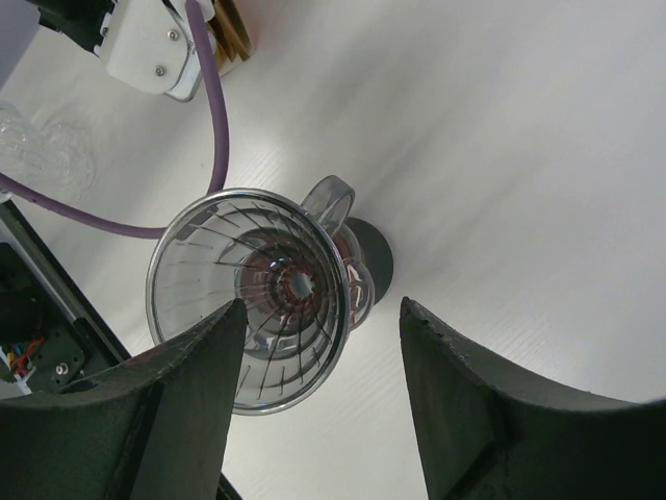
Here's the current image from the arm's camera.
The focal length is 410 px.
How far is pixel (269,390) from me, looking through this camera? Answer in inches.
7.4 inches.
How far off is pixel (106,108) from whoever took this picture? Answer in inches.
18.4 inches.
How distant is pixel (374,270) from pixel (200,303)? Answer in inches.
7.3 inches.
